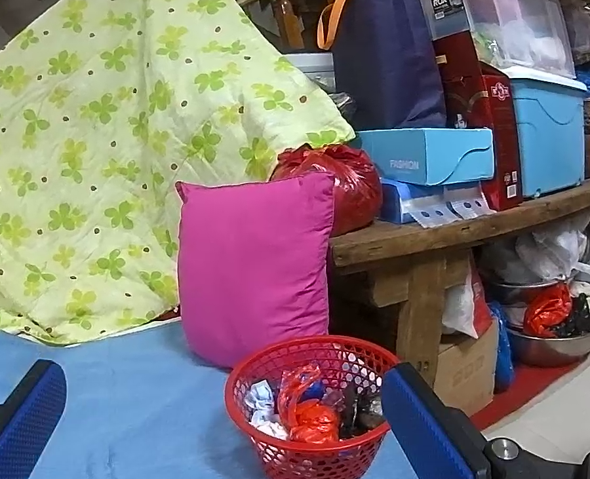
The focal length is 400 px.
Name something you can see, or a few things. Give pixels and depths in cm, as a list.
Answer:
- wooden bench [476,230]: 80.3 cm
- red bag [308,421]: 43.3 cm

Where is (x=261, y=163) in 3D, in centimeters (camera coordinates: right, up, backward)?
(-7.2, 17.0, -89.1)

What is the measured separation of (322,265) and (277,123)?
1.299 feet

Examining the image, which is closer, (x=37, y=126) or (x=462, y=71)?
(x=462, y=71)

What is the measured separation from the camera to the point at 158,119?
1.052m

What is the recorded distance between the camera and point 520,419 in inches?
40.13

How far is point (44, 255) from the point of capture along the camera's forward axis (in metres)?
1.112

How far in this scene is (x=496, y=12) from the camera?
32.26 inches

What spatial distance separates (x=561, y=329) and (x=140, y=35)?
1.765 m

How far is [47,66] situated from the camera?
3.630 feet

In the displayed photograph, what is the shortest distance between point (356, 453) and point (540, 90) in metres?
0.982

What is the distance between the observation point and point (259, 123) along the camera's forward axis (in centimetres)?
89.7

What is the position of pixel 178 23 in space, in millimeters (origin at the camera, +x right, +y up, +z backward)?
(-338, 687, -1104)

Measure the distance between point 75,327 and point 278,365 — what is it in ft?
2.495

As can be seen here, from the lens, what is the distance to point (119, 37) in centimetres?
118.5

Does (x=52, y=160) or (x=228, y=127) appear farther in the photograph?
(x=52, y=160)

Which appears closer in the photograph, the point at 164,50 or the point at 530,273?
the point at 164,50

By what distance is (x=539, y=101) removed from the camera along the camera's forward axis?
2.902ft
